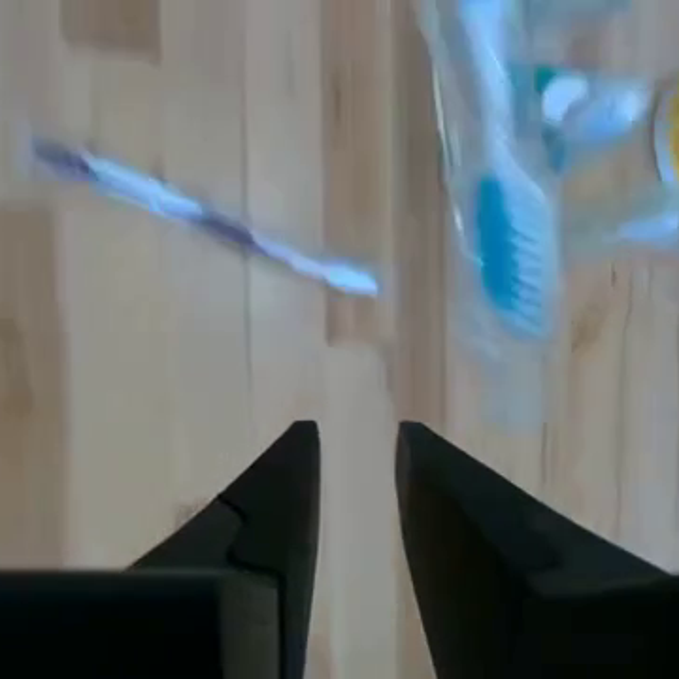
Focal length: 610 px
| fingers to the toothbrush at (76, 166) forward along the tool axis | 20.6 cm |
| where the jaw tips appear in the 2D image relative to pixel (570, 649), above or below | above |
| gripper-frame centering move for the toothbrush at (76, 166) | left 11.7 cm / up 3.1 cm |
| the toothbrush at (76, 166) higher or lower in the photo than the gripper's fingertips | higher |
